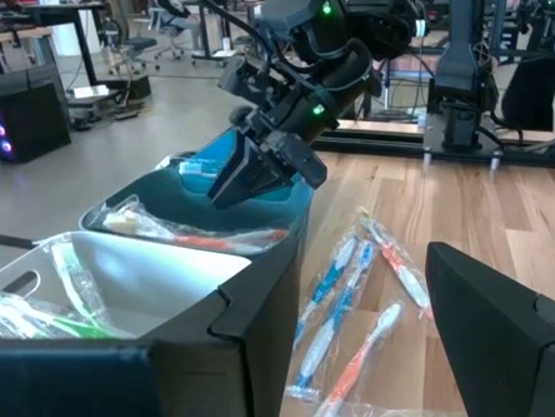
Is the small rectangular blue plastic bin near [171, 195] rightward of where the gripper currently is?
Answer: no
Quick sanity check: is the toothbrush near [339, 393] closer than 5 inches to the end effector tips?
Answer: no
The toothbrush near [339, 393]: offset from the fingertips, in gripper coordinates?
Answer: left 0.1 inches, then down 7.1 inches, then forward 5.1 inches
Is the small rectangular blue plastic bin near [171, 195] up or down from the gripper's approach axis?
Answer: down
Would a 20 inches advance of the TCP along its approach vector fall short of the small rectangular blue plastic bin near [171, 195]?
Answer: no
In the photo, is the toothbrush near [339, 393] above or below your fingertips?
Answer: below
